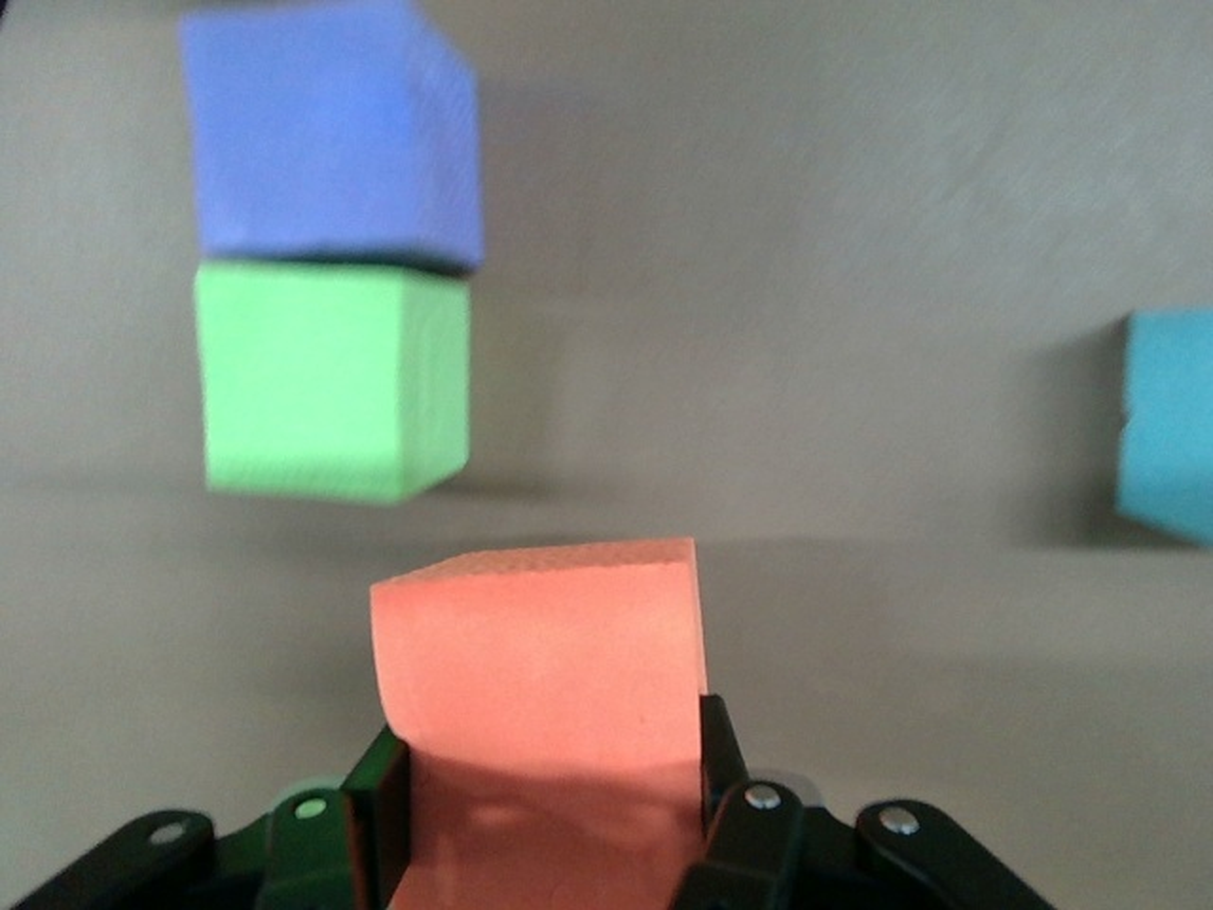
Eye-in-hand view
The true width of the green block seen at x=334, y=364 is 7.6cm.
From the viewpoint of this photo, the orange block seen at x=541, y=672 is 12.8cm away.
